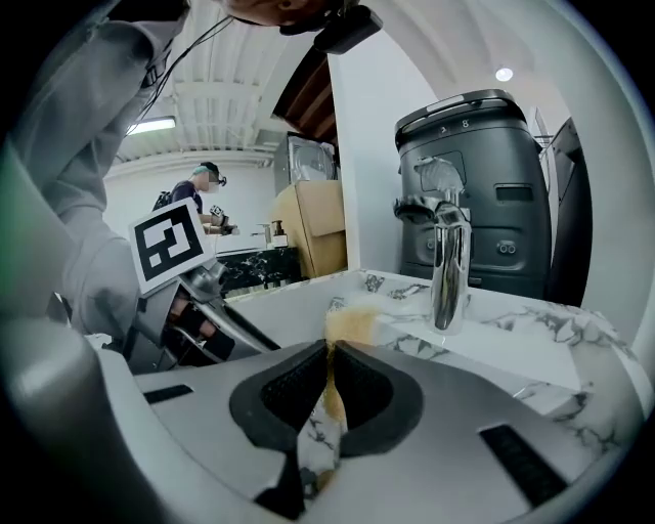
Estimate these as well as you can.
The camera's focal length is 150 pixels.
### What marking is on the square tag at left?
It has a black and white blocky pattern, like a fiducial marker.

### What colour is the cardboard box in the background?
The cardboard box is tan.

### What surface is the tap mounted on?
A white marble-patterned countertop

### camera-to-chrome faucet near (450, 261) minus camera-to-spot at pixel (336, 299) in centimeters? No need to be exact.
-16cm.

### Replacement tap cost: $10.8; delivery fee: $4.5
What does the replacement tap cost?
The replacement tap costs $10.8.

